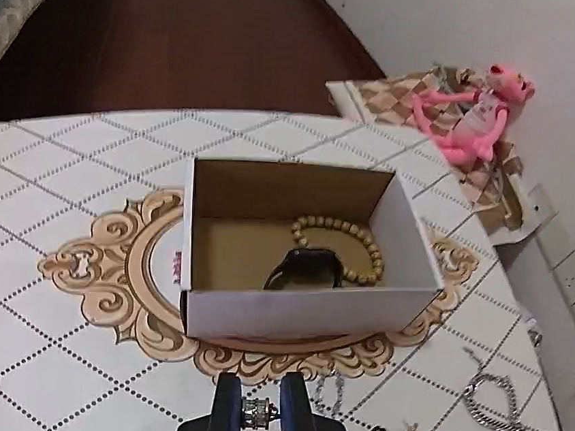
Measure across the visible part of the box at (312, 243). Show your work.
True size ≈ 14.0 cm
Edge pixels: (310, 337), (314, 163)
Size in the image = sqrt((314 - 310)^2 + (337 - 163)^2) = 174 px
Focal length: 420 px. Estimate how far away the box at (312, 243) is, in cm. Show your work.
Depth = focal length * true size / size in the image = 420 * 14.0 / 174 = 33.8 cm
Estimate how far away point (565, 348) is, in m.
0.69
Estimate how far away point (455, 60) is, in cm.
94.1
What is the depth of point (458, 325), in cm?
34.9
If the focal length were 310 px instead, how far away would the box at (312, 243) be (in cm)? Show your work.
Depth = focal length * true size / size in the image = 310 * 14.0 / 174 = 24.9 cm
